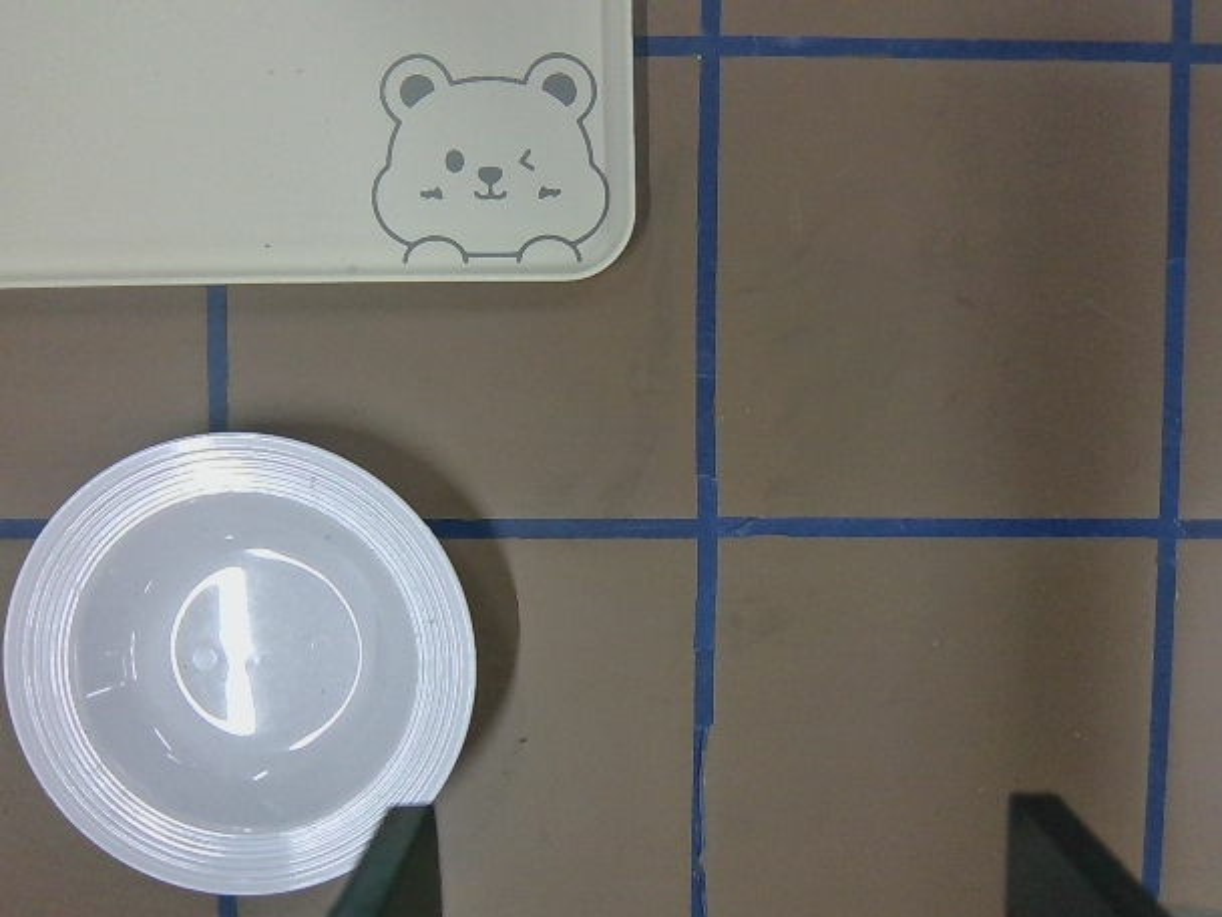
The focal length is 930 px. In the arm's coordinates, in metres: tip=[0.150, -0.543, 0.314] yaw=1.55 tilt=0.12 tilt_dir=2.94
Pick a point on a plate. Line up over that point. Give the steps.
Plate: at (238, 632)
Spot straight below the gripper: (660, 599)
Gap right in the image ≈ -0.212 m
Gap up in the image ≈ -0.011 m
Image right, in the arm's axes = (cos(yaw), sin(yaw)) = (cos(1.55), sin(1.55)) = (0.021, 1.000)
Image up, in the arm's axes = (-sin(yaw), cos(yaw)) = (-1.000, 0.021)
Move = gap right × image right + gap up × image up = -0.212 × (0.021, 1.000) + (-0.011) × (-1.000, 0.021) = (0.007, -0.212) m
Target = tip + move = (0.150, -0.543) + (0.007, -0.212) = (0.157, -0.755) m
Distance to move = √(0.007² + (-0.212)²) = 0.212 m
Already lined up (within 0.02 m)? 0.212 ≥ 0.02, so no
